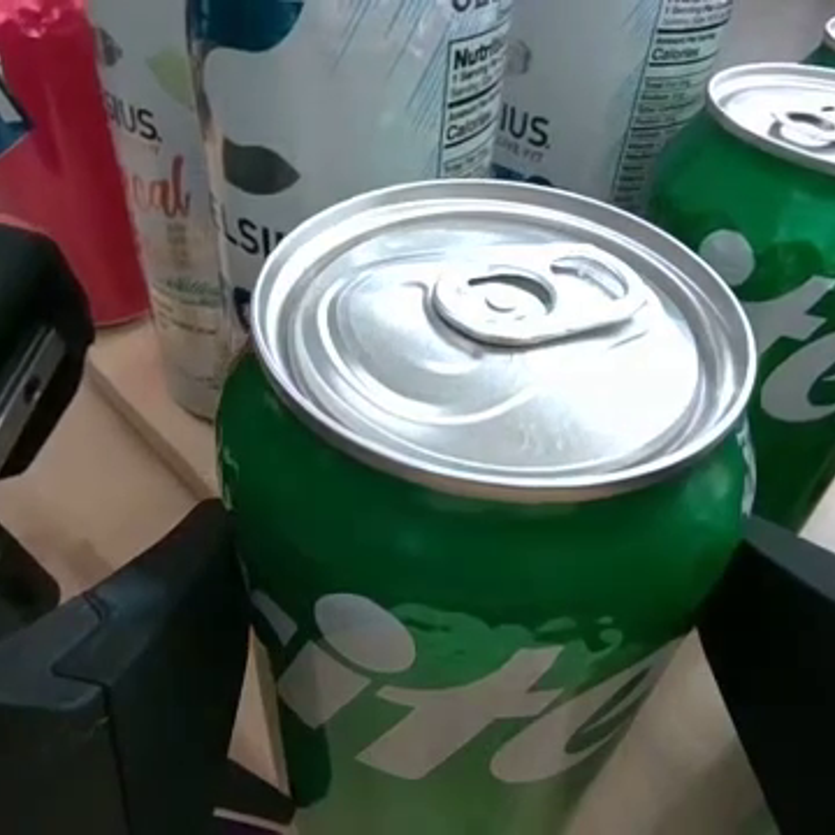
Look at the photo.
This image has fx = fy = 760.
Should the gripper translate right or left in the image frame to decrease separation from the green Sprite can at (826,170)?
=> right
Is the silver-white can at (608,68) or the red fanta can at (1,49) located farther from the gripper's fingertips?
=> red fanta can
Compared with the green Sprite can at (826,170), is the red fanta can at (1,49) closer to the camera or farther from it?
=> farther
